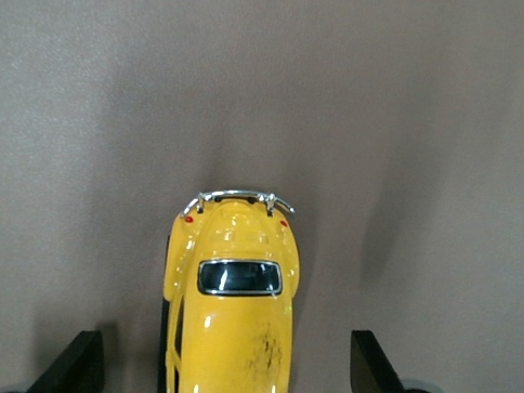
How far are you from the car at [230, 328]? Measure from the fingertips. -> The separation between the fingertips and the car at [230, 328] measures 5.1 centimetres.
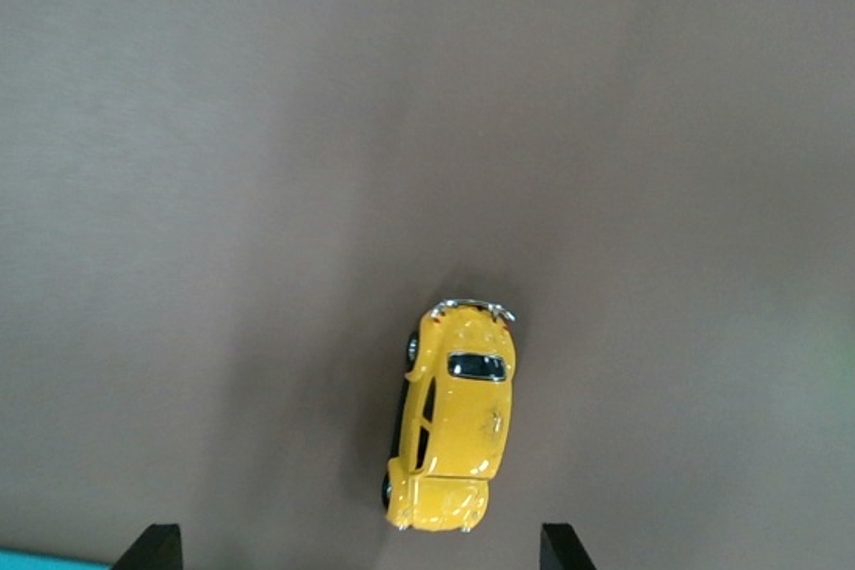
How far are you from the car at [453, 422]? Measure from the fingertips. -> The separation between the fingertips and the car at [453, 422] measures 8.9 centimetres.
